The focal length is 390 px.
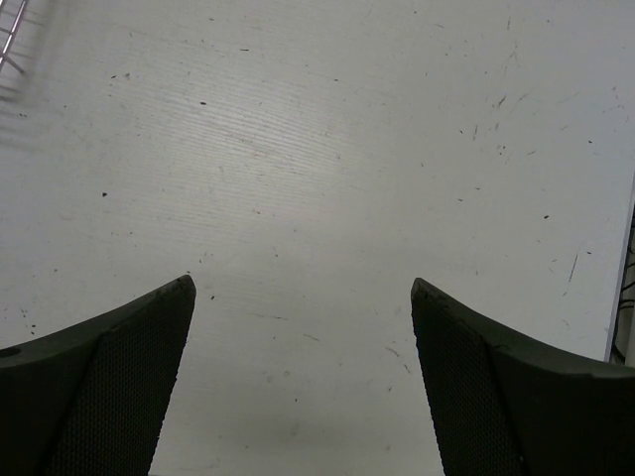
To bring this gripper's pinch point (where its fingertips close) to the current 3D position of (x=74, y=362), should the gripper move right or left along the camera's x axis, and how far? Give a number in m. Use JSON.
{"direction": "left", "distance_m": 0.042}

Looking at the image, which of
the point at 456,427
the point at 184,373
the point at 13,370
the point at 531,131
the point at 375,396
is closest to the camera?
the point at 13,370

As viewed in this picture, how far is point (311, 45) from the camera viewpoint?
1.182ft

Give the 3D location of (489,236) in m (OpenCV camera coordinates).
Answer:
(0.171, -0.007, 0.385)

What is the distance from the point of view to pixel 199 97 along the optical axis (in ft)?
1.134

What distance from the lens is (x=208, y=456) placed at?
34.6cm

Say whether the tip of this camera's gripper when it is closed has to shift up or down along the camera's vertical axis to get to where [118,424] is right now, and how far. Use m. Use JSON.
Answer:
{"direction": "down", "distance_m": 0.028}

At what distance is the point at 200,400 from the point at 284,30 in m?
0.345

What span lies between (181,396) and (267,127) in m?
0.253

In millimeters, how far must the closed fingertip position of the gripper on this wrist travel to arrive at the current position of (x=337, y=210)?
220

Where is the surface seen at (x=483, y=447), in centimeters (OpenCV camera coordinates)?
(3.7, 4.5, 8.5)

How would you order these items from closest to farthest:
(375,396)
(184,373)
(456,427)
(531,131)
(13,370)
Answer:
(13,370) < (456,427) < (184,373) < (375,396) < (531,131)

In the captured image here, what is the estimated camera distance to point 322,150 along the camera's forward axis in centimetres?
36.1

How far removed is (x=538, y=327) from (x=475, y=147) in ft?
0.634

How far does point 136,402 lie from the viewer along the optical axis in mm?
103

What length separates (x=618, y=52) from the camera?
1.336 feet

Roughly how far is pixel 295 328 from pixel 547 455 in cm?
30.1

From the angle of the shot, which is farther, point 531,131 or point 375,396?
point 531,131

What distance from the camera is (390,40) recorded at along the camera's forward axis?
37.1 centimetres

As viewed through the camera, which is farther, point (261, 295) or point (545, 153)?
point (545, 153)

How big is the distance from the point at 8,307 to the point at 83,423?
32.2 cm

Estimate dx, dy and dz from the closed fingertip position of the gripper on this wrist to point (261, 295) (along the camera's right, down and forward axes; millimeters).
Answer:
(-45, 30, 203)

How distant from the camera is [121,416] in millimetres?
95

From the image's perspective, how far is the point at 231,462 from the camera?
349 mm

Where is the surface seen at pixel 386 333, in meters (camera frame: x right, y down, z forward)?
(0.065, 0.085, 0.369)

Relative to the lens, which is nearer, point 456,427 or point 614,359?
point 456,427

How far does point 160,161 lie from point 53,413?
0.303m
